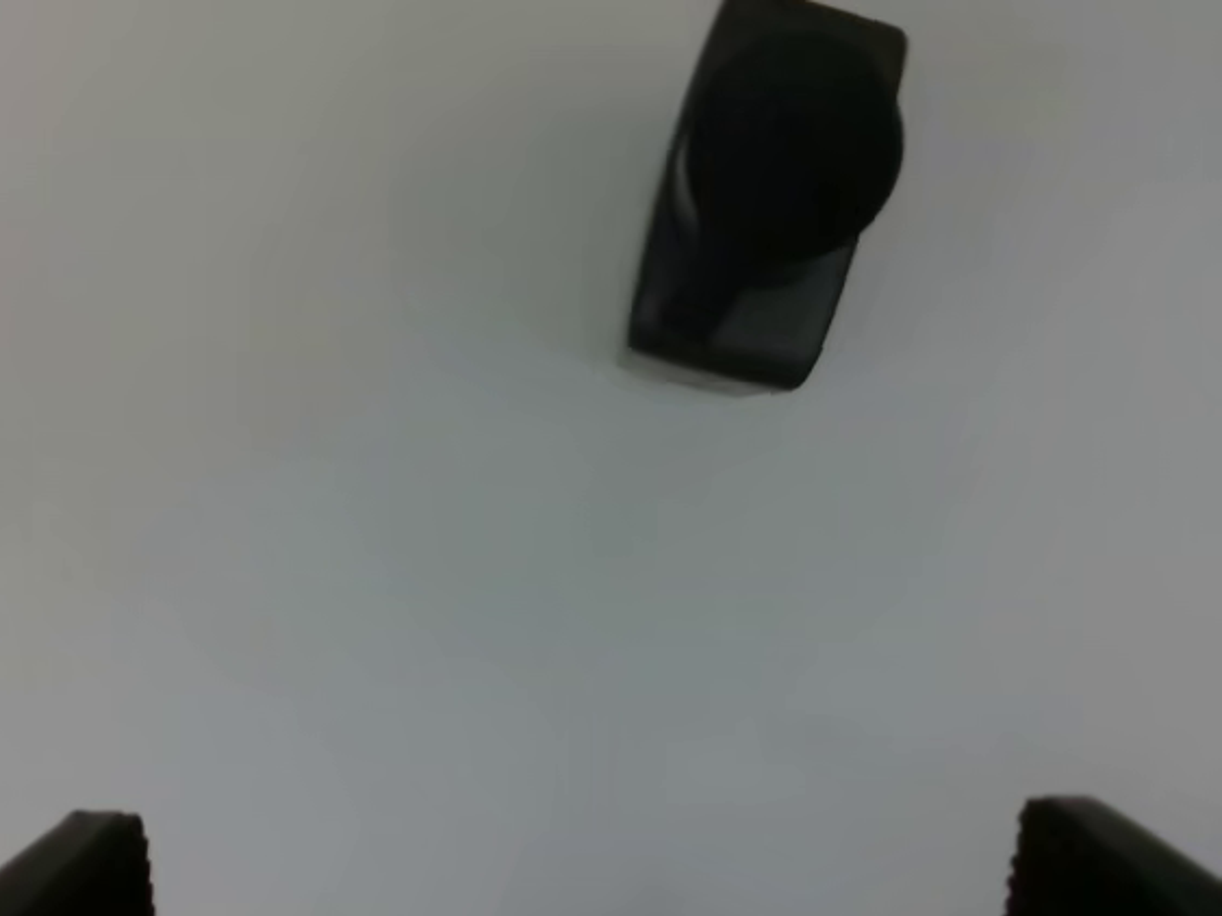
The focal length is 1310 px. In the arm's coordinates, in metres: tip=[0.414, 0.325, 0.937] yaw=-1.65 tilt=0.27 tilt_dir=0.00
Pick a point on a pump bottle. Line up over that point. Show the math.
Pump bottle: at (767, 196)
Spot straight below the gripper: (565, 528)
Offset right in the picture ≈ 0.032 m
Offset up in the picture ≈ 0.070 m
Picture right, in the arm's axes = (cos(yaw), sin(yaw)) = (cos(-1.65), sin(-1.65)) = (-0.079, -0.997)
Picture up, in the arm's axes = (-sin(yaw), cos(yaw)) = (0.997, -0.079)
Move = offset right * picture right + offset up * picture up = 0.032 * (-0.079, -0.997) + 0.070 * (0.997, -0.079) = (0.067, -0.037) m
Target = tip + move = (0.414, 0.325) + (0.067, -0.037) = (0.481, 0.288) m
Distance to move = sqrt(0.067^2 + (-0.037)^2) = 0.077 m
Lined up to begin with (within 0.02 m)? 0.077 >= 0.02, so no
